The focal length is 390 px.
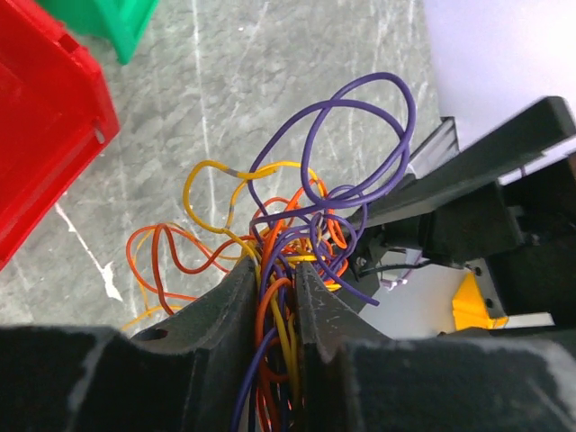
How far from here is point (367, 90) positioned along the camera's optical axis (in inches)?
20.18

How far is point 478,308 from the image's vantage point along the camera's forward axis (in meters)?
0.76

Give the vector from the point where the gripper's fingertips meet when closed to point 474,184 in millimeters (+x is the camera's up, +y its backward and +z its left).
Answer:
(35, -46, -98)

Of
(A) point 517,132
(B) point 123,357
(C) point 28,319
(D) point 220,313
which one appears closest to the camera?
(B) point 123,357

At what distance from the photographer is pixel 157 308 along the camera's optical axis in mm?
320

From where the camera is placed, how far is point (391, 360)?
0.03 meters

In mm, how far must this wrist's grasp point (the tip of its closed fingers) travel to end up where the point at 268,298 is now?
32

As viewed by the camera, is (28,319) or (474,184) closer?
(474,184)

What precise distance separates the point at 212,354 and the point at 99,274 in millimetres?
254

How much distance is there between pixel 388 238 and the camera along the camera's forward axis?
54.0 centimetres

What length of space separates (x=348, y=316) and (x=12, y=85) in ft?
0.83

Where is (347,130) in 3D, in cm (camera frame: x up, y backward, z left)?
(10.7, -48.8, -7.5)

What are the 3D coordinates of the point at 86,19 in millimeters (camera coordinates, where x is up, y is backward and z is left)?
(112, -222, 115)

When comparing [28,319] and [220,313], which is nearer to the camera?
[220,313]

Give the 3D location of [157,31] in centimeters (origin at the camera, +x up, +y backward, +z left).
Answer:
(14.2, -30.0, 10.0)

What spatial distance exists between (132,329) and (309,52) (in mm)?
327

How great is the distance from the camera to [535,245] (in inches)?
7.77

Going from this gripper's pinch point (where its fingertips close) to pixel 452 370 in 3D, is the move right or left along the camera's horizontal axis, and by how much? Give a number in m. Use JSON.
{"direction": "right", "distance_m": 0.017}

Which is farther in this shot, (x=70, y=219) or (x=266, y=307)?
(x=70, y=219)

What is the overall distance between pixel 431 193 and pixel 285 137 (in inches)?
9.23

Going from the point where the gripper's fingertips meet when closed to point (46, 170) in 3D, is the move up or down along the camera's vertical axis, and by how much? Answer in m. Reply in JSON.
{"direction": "up", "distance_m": 0.044}

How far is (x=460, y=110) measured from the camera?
698mm

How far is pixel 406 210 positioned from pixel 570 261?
0.263 feet

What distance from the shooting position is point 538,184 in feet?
0.66

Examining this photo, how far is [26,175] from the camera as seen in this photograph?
0.22 metres

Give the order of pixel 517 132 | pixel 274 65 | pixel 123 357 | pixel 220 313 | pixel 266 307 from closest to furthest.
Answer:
pixel 123 357, pixel 220 313, pixel 266 307, pixel 517 132, pixel 274 65

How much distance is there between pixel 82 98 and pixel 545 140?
0.24 meters
